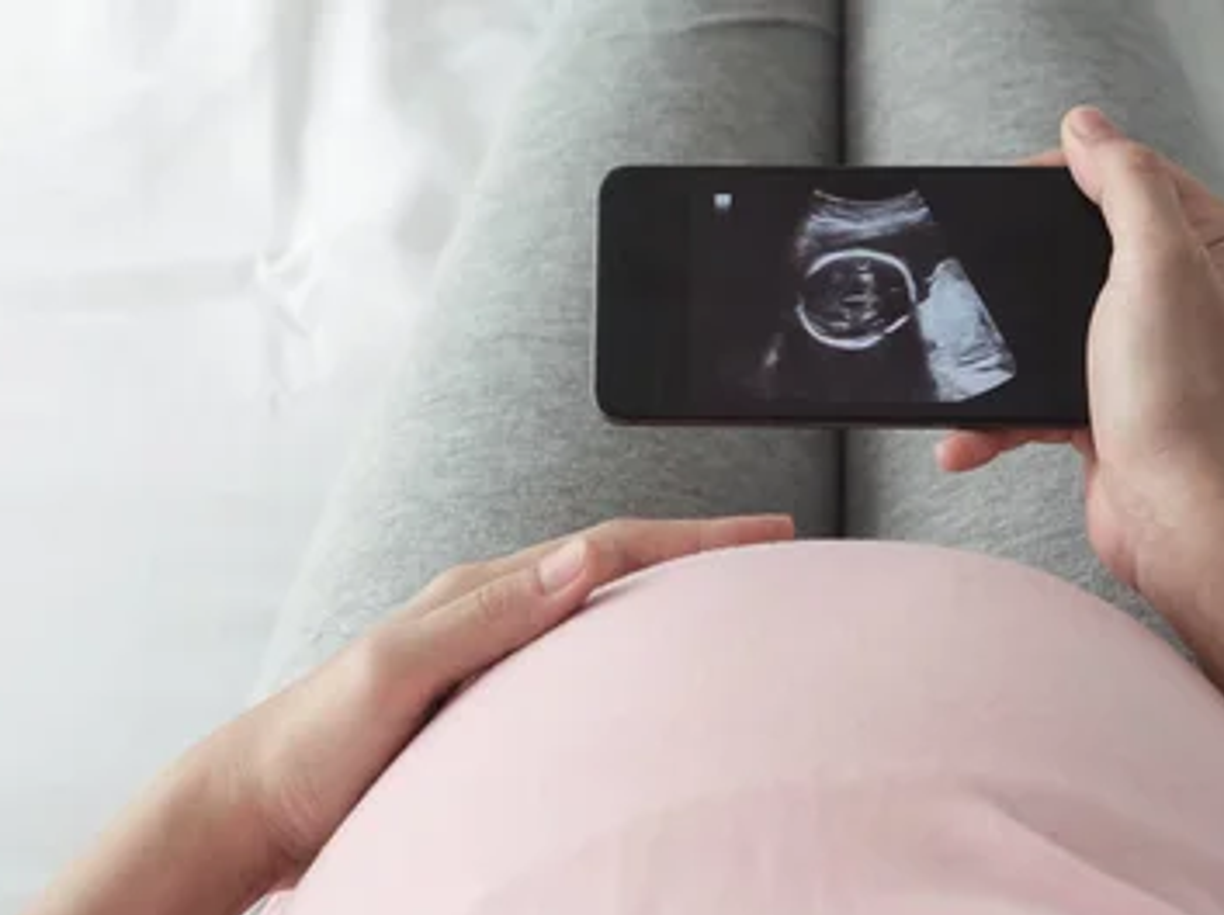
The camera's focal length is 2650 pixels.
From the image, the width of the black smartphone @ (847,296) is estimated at 0.071 m.
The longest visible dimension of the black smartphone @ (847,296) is 0.138 m.
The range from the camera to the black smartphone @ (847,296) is 0.731 m.
